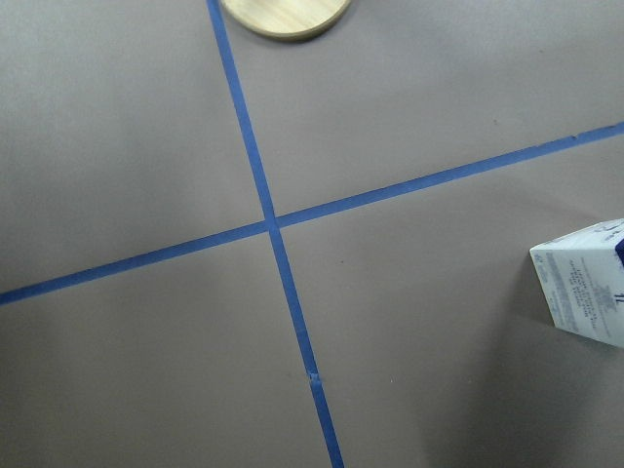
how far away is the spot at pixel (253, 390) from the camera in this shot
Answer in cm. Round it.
approx. 38cm
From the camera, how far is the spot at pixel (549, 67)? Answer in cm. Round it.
approx. 38cm
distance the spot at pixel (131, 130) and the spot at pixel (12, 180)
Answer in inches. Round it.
approx. 4in
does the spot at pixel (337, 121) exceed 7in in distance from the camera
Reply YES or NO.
YES
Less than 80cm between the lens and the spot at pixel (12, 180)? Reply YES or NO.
YES
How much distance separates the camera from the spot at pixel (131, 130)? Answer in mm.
approx. 387mm
